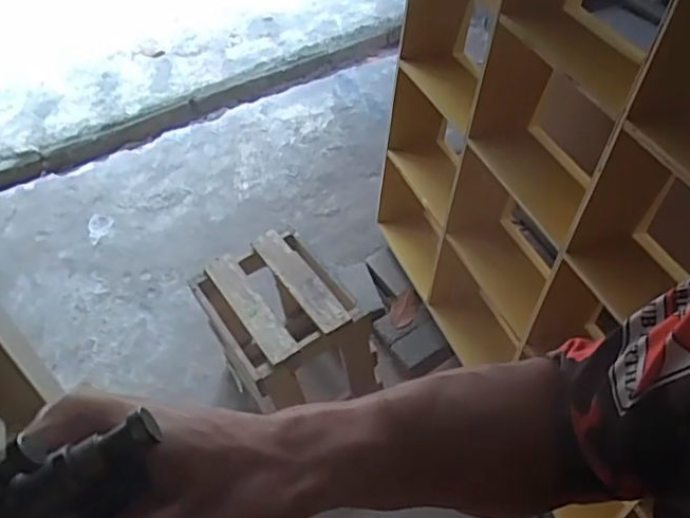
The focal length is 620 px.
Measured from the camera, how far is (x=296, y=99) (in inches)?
96.34

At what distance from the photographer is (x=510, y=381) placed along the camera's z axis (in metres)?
0.372

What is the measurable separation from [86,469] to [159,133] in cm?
249.9

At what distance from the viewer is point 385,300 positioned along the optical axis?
6.393 feet

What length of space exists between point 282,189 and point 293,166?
96 millimetres

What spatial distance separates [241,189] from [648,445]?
201.0cm

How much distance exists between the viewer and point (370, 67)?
8.157 feet

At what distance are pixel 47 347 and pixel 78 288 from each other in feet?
0.743

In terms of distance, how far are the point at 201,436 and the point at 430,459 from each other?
14.1 centimetres

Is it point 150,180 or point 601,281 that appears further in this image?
point 150,180

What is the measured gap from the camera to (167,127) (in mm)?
2562

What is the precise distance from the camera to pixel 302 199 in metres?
2.200

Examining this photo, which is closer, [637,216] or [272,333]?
[637,216]

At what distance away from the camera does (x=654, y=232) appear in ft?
3.803

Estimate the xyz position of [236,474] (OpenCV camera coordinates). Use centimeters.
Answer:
(-3.9, 7.8, 22.3)

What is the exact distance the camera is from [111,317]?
204.3 cm

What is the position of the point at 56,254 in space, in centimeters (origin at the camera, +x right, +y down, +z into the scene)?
(-98.1, -1.5, 215.6)

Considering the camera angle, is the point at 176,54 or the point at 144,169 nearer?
the point at 144,169

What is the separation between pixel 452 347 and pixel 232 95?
1.414 meters

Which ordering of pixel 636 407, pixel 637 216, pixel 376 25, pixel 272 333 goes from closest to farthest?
pixel 636 407, pixel 637 216, pixel 272 333, pixel 376 25

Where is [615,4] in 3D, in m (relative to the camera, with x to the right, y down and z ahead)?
(0.731, -0.685, 1.640)

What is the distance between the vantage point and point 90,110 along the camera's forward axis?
2531mm

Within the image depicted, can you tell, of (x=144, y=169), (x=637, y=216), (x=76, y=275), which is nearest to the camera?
(x=637, y=216)
